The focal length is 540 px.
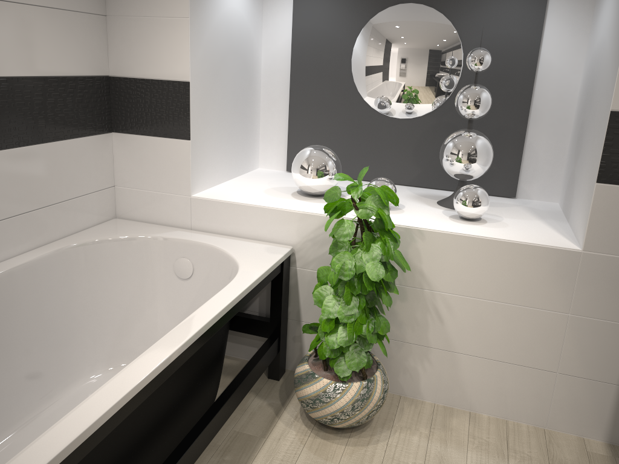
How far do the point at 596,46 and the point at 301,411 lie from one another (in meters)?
2.14

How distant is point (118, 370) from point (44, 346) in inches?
16.3

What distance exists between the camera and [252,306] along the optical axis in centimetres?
272

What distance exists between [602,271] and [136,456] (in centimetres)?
186

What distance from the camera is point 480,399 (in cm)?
245

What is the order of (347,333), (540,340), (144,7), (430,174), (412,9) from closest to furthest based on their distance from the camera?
(347,333) < (540,340) < (144,7) < (412,9) < (430,174)

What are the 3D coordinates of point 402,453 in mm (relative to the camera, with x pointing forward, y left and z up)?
(2195, -383, -980)

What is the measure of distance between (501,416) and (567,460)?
31cm

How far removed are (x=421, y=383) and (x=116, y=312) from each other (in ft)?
4.93

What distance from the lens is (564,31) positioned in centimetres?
273

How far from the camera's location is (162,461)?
1.90 m

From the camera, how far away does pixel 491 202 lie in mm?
2878

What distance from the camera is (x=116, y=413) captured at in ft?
4.55

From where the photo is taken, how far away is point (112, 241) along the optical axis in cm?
254

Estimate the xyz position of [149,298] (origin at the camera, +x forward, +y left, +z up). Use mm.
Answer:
(2638, 790, -413)

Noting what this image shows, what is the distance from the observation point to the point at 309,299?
2.61m

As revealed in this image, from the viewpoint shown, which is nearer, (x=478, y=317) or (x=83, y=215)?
(x=478, y=317)

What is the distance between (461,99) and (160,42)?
146 cm

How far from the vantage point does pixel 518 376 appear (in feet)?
7.78

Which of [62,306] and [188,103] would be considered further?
[188,103]

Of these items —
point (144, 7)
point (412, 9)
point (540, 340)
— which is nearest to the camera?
point (540, 340)

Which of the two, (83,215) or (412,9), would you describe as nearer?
(83,215)

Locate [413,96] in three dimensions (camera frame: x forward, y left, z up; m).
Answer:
(2.98, -0.58, 0.65)
